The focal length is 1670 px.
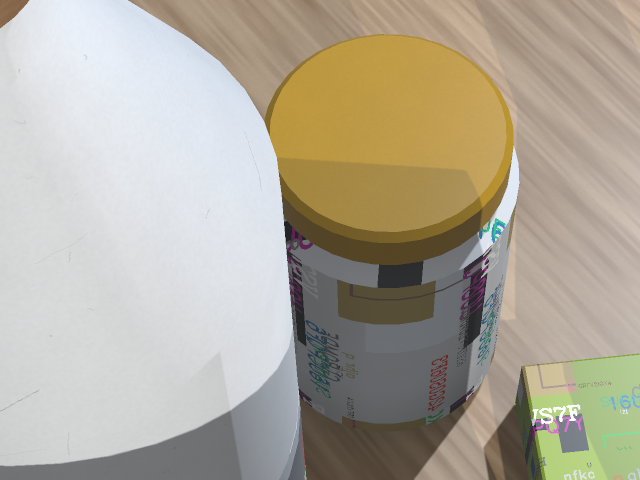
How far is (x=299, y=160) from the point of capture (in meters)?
0.422

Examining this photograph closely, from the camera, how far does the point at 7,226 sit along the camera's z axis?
236 millimetres

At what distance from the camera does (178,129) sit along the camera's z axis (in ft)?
0.831

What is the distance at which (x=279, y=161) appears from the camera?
422 mm

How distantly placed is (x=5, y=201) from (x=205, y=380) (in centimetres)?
5.0

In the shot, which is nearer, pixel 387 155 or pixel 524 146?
pixel 387 155

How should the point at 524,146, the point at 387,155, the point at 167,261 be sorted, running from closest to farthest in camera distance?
the point at 167,261
the point at 387,155
the point at 524,146

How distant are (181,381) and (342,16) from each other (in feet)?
1.137

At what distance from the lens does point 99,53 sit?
238 mm

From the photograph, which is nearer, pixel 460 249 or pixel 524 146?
pixel 460 249

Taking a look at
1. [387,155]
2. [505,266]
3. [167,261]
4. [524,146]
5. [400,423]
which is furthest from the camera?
[524,146]

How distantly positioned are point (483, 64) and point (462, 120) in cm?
15.6

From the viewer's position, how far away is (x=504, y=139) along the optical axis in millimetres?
423

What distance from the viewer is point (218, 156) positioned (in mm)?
262

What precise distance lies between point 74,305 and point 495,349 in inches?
11.53

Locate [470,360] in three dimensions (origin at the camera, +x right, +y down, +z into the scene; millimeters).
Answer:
(44, 35, 483)

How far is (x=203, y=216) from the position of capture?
0.257m

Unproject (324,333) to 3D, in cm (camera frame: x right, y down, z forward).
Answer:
(0.1, 2.6, 45.8)

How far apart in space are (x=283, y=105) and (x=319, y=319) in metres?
0.061

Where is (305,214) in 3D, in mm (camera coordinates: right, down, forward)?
(-4, -6, 416)

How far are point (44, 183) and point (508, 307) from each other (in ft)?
1.027

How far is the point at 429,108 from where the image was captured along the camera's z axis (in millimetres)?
429

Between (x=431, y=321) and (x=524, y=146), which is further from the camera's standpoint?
(x=524, y=146)
